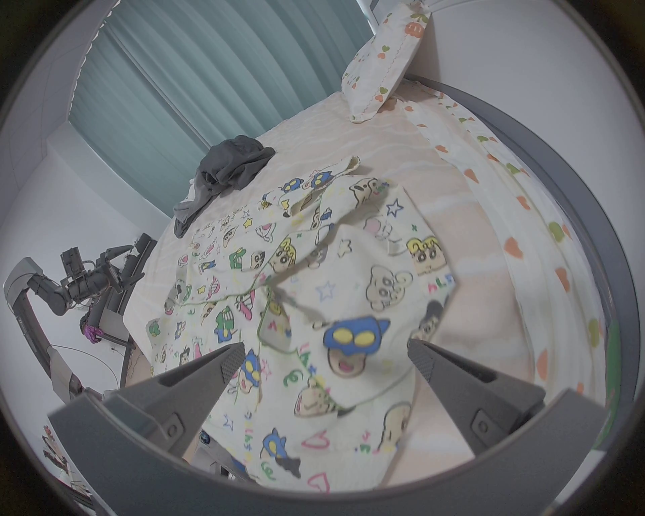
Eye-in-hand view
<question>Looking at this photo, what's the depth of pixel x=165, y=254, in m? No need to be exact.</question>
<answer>0.69 m</answer>
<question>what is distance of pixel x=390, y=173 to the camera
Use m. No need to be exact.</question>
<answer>0.23 m</answer>
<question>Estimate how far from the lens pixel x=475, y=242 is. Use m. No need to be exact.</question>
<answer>0.13 m</answer>
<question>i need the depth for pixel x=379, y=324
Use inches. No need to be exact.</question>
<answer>5 in</answer>
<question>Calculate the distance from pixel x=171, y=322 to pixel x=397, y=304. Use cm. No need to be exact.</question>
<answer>46 cm</answer>
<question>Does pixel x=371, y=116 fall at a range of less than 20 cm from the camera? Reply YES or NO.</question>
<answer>NO</answer>
